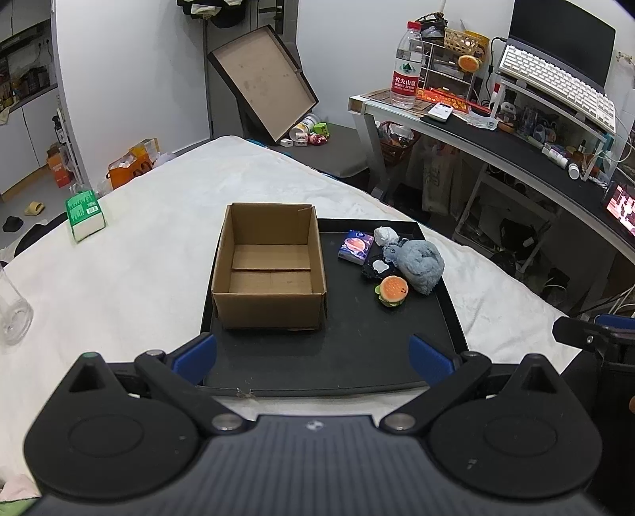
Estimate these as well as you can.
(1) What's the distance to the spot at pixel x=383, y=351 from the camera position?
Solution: 42.4cm.
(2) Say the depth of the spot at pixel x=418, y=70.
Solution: 51.1cm.
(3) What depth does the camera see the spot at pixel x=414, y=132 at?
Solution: 90.9cm.
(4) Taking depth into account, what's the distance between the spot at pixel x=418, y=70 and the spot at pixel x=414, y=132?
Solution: 41.7cm.
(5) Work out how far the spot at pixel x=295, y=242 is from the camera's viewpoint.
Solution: 55.2cm.
